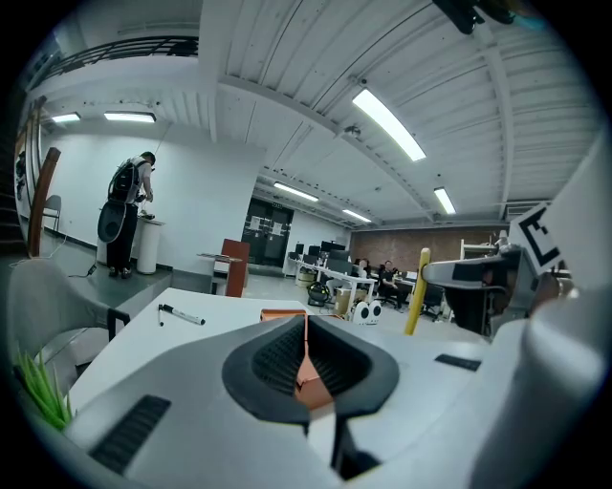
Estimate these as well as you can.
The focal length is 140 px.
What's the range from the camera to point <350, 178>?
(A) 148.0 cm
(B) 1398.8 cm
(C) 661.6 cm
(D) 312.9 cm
D
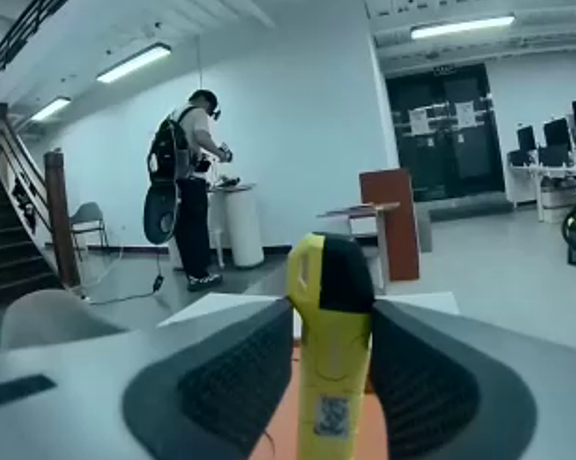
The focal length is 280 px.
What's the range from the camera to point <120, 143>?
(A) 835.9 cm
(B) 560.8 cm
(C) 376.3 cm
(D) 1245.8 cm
C
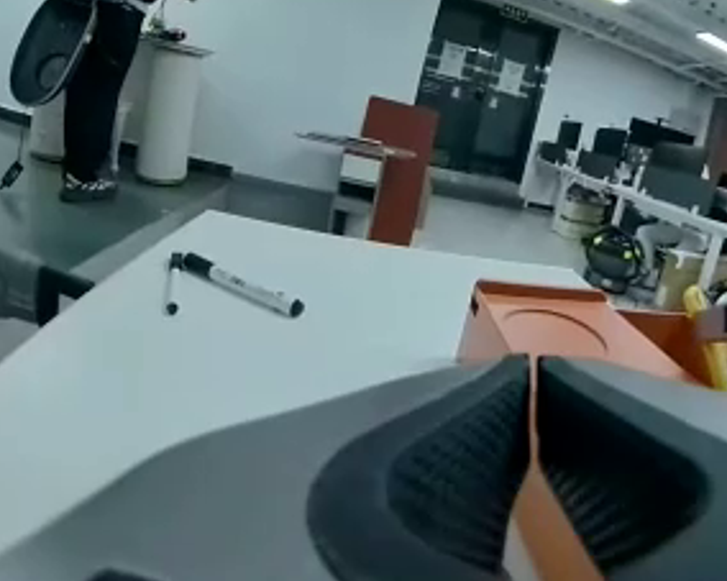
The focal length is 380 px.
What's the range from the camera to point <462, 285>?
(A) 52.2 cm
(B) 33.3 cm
A
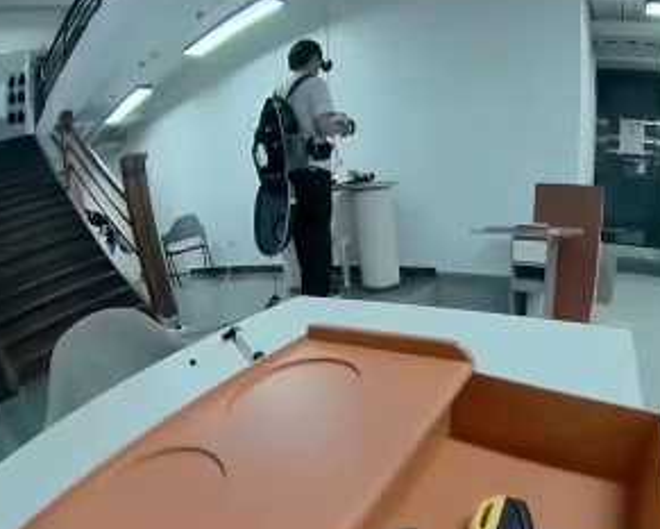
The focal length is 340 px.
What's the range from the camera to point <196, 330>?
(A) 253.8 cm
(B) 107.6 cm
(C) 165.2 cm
A
